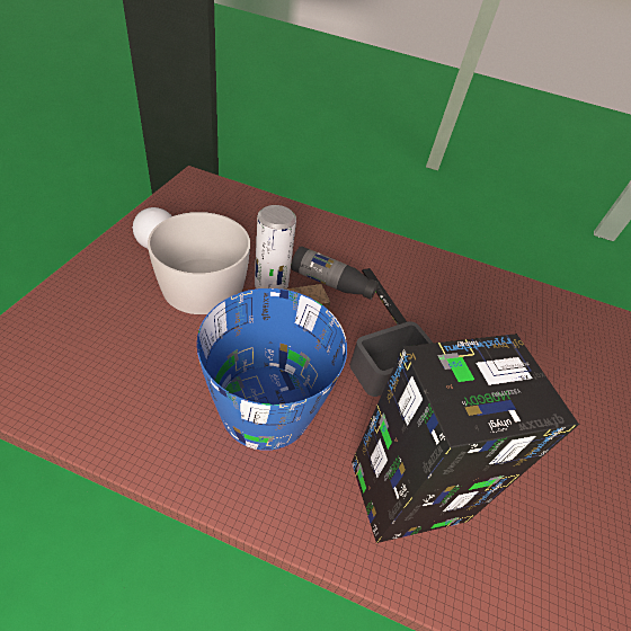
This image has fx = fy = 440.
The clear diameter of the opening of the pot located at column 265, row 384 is 15.1 centimetres.
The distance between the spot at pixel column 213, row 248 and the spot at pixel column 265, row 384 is 25.8 centimetres.
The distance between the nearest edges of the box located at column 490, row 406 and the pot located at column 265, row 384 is 4.6 centimetres.
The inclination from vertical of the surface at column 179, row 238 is 6 deg.
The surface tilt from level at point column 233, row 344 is 81 deg.
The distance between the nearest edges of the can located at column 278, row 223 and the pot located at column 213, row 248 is 0.9 centimetres.
